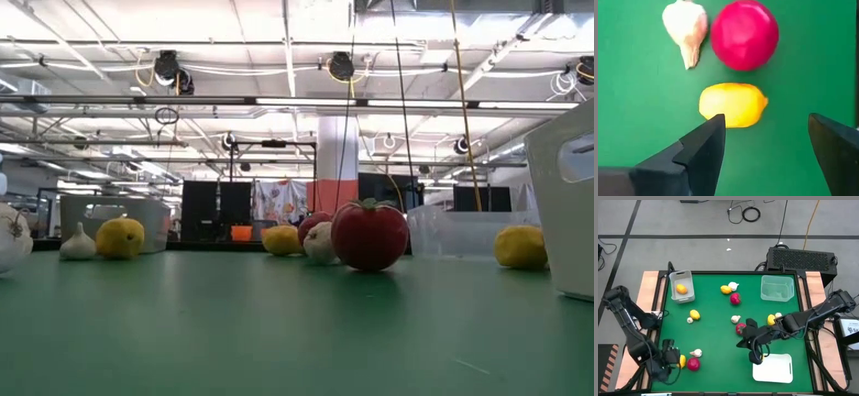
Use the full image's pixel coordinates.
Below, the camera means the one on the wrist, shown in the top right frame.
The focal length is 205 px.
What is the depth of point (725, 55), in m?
0.19
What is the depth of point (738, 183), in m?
0.25
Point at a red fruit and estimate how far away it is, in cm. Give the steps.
Pixel: (745, 34)
Edges: (723, 62), (766, 8)
Apparent size = √((766 − 723)² + (62 − 8)²) = 69 px
Real size ≈ 6.5 cm
Depth = focal length × real size / apparent size = 205 × 6.5 / 69 = 19.3 cm
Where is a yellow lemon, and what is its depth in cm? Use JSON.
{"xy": [732, 105], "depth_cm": 20.2}
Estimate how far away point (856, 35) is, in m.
0.25
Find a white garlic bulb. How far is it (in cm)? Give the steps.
Pixel: (686, 25)
Edges: (672, 38), (708, 23)
Apparent size = √((708 − 672)² + (38 − 23)²) = 39 px
Real size ≈ 3.9 cm
Depth = focal length × real size / apparent size = 205 × 3.9 / 39 = 20.5 cm
